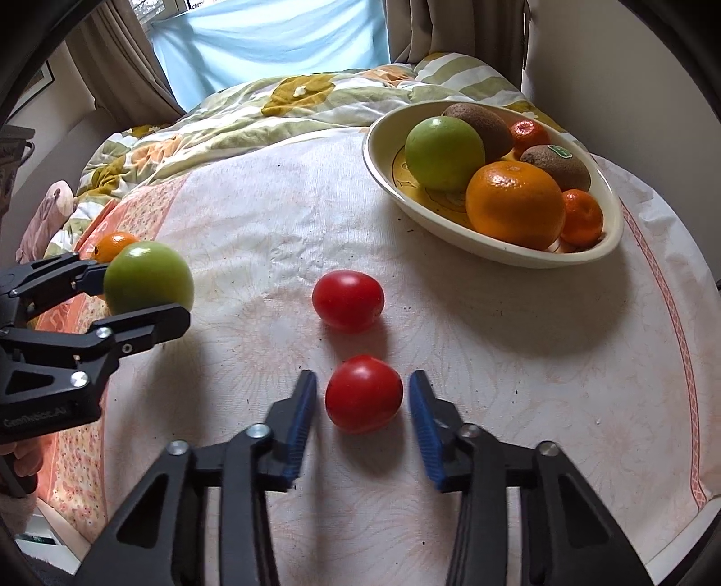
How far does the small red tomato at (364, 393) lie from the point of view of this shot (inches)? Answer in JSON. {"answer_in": 4.0}
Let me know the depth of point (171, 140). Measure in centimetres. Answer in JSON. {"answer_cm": 69.5}
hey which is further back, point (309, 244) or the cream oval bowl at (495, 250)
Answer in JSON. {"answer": "point (309, 244)"}
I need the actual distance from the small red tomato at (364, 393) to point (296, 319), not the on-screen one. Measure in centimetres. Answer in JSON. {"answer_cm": 6.5}
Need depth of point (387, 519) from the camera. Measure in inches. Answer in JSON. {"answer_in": 3.8}
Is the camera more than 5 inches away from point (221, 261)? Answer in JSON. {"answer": true}
